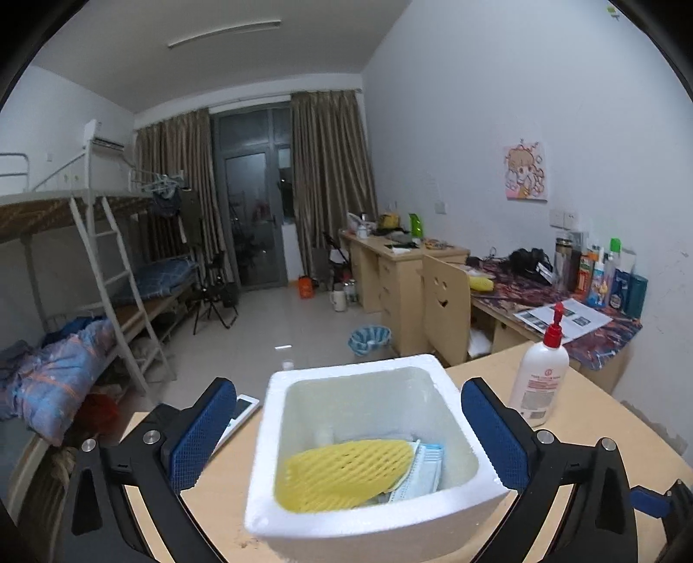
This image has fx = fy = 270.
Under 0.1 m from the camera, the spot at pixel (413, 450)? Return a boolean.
false
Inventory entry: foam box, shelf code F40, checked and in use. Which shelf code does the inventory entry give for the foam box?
The inventory entry gives shelf code F40 for the foam box.
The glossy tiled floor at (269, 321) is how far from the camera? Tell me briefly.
Depth: 2.64 m.
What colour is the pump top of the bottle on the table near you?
The pump top is red.
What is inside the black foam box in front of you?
The box is white, not black; it holds a yellow textured object and something pale blue.
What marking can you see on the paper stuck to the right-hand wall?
A cartoon character drawing.
